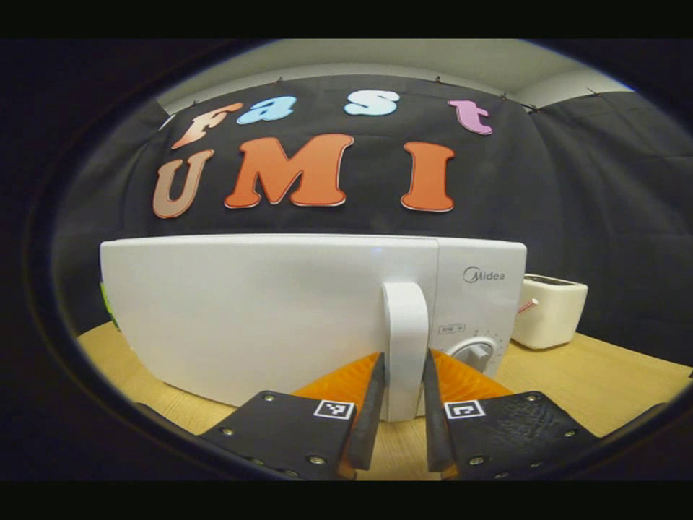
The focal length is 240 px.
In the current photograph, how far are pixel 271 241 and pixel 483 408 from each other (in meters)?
0.143

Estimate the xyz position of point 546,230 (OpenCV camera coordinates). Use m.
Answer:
(0.567, -0.104, 0.477)

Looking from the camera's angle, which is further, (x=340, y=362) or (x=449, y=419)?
(x=340, y=362)

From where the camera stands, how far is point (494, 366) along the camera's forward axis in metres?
0.135

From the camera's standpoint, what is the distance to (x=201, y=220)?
0.647m

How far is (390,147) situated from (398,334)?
2.016 feet

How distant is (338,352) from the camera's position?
0.143 metres

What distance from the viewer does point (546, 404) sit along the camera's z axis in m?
0.044

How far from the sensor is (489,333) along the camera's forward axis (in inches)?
5.22

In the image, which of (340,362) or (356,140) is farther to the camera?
(356,140)

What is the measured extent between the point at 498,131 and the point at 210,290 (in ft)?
2.738

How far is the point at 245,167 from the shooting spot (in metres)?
0.632

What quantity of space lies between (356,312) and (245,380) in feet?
0.421

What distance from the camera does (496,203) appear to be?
508mm

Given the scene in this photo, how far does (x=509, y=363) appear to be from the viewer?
24.7 centimetres

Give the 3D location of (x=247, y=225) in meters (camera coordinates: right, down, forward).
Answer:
(-0.299, -0.114, 0.642)

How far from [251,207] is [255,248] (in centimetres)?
57.6

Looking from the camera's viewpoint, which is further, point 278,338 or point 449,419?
point 278,338

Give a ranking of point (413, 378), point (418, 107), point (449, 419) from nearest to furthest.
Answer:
point (449, 419), point (413, 378), point (418, 107)

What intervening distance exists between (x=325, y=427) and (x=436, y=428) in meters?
0.039

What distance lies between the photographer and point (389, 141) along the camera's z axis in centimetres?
56.8

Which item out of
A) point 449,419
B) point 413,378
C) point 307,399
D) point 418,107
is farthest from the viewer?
point 418,107

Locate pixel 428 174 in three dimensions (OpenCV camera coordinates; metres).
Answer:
(0.205, -0.258, 0.539)
